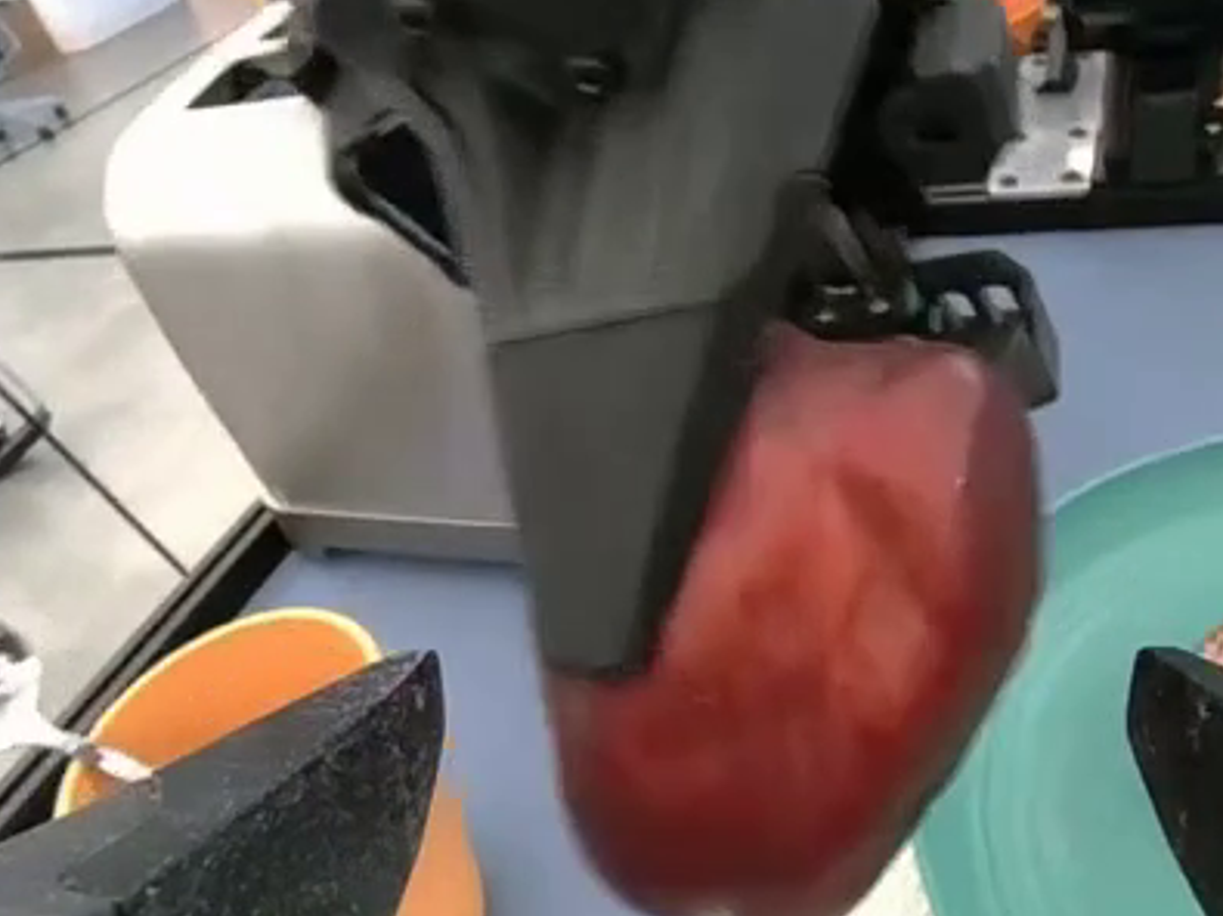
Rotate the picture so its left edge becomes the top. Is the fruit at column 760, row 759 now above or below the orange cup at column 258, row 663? Below
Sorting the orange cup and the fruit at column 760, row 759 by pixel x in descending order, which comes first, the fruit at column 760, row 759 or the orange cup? The fruit
